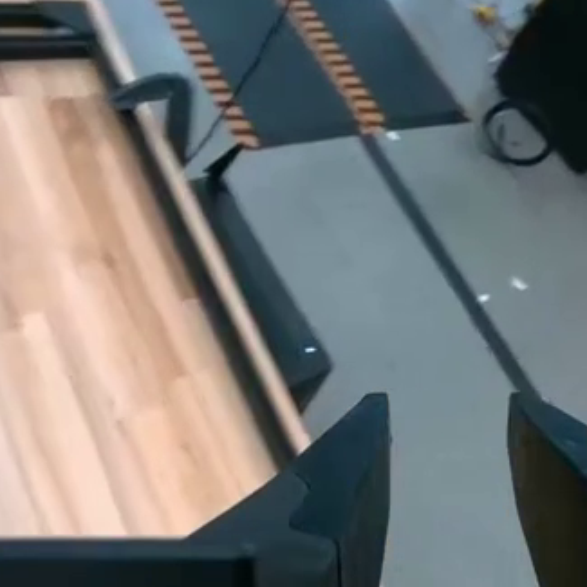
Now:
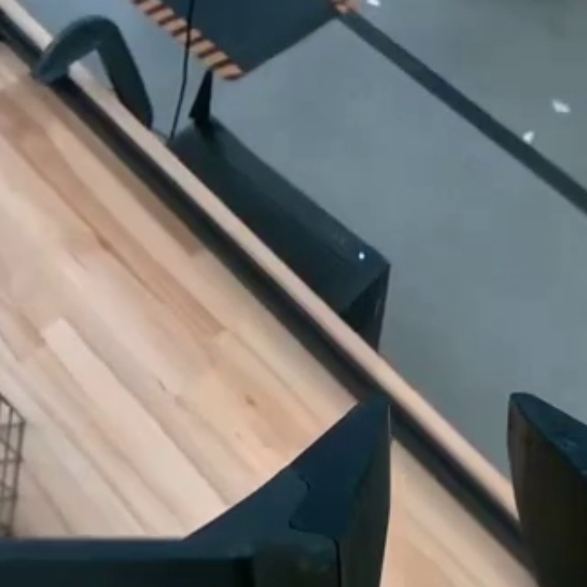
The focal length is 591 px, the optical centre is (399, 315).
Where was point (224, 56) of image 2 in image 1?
[247, 127]
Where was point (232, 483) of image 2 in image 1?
[140, 517]
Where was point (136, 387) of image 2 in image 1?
[85, 397]
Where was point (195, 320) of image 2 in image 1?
[163, 357]
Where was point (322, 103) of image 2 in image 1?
[317, 200]
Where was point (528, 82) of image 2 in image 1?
[498, 252]
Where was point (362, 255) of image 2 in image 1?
[310, 348]
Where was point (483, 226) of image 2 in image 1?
[418, 360]
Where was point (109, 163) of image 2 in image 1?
[139, 194]
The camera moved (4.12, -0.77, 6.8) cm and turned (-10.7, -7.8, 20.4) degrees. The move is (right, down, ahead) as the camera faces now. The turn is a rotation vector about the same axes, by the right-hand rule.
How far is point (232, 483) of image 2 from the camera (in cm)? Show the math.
Match in image 1: (140, 517)
Lens distortion: small
With the camera's turn undone = (140, 517) rotated by (10.7, 7.8, -20.4) degrees = (299, 452)
Shift in x = 299 - 232 = 67 px
Pixels from centre = 299 - 399 = -100 px
Depth = (focal length * move right - pixels from centre * move ahead) / shift = (591 * 4.12 - (-100) * 6.8) / 67 = (2434.92 - (-680)) / 67 = 3114.92 / 67 = 46.5 cm
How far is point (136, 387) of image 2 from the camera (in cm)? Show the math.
Match in image 1: (85, 397)
Lens distortion: small
With the camera's turn undone = (85, 397) rotated by (10.7, 7.8, -20.4) degrees = (211, 369)
Shift in x = 211 - 136 = 75 px
Pixels from centre = 211 - 399 = -188 px
Depth = (focal length * move right - pixels from centre * move ahead) / shift = (591 * 4.12 - (-188) * 6.8) / 75 = (2434.92 - (-1278.4)) / 75 = 3713.32 / 75 = 49.5 cm
